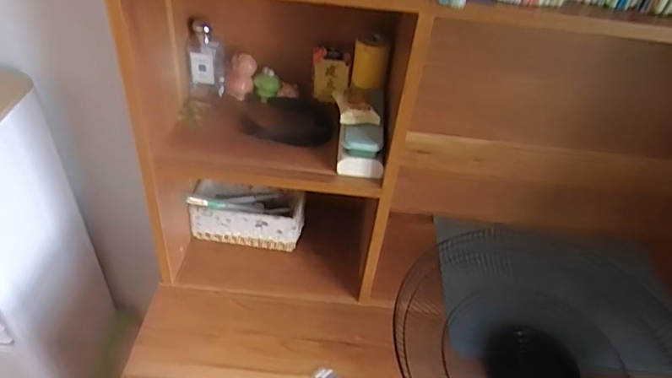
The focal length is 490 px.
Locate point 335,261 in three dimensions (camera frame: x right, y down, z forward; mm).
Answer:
(-1, 126, 851)

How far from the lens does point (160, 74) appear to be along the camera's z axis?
63.1 centimetres

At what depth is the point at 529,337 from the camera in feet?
2.468

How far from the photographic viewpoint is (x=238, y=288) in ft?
2.598

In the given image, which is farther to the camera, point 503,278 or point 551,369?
point 503,278

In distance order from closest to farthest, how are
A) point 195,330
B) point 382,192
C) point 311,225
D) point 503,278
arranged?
1. point 382,192
2. point 195,330
3. point 503,278
4. point 311,225

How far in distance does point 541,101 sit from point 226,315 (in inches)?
23.48

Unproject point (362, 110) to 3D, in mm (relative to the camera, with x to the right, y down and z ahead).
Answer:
(34, -102, 633)

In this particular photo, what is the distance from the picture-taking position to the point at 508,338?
76.1 cm

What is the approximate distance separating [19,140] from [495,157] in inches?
30.01

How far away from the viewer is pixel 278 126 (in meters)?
0.702

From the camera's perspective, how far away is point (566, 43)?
28.45 inches

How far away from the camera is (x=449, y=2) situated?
0.466m

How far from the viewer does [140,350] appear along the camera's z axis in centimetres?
68.6

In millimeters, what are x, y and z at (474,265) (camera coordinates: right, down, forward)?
(231, 128, 823)

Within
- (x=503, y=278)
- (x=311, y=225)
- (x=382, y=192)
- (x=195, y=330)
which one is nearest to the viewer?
(x=382, y=192)

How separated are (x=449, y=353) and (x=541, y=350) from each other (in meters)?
0.137

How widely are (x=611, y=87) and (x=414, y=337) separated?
1.631ft

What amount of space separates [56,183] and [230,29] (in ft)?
1.329

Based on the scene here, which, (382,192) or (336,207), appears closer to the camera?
(382,192)

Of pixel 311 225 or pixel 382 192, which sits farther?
pixel 311 225

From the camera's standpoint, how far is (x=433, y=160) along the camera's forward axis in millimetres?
881

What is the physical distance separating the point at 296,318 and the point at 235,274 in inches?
5.13
